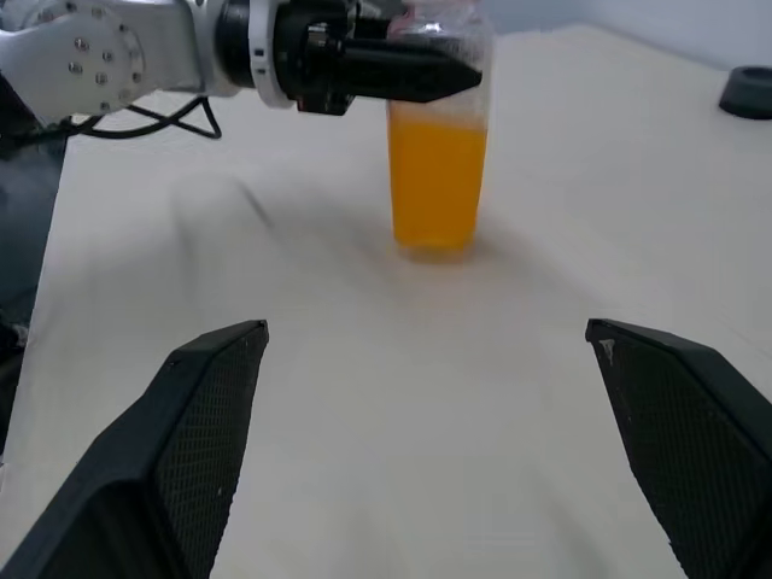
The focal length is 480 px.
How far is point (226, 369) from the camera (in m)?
0.079
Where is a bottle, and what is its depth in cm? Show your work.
Position in the image: (438, 139)
Endpoints: (388, 124), (486, 126)
Size in the image = √((486 - 388)² + (126 - 124)²) = 98 px
Actual size ≈ 5.5 cm
Depth = focal length · actual size / size in the image = 480 · 5.5 / 98 = 26.9 cm
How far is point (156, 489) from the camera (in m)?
0.057
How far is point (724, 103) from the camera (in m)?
0.491
